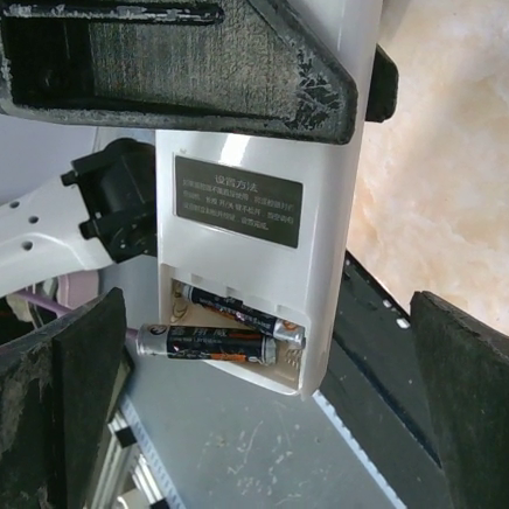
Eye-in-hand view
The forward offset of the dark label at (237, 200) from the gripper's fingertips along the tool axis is 0.6 cm.
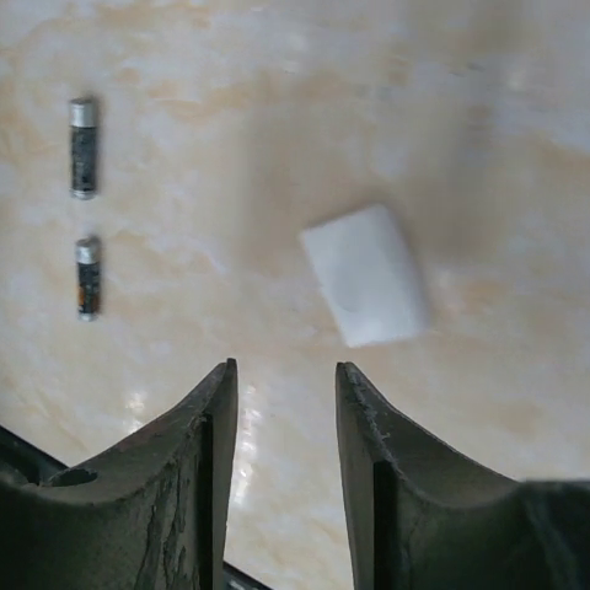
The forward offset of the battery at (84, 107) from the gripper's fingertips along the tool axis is 12.2 cm.
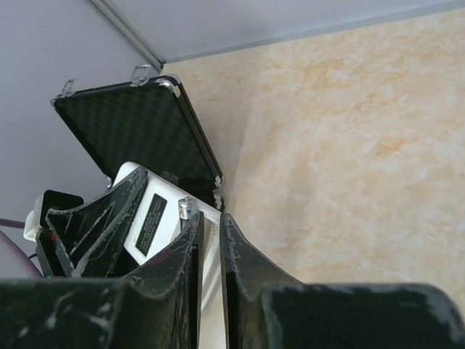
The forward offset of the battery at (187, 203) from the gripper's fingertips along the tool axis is 2.1 cm.
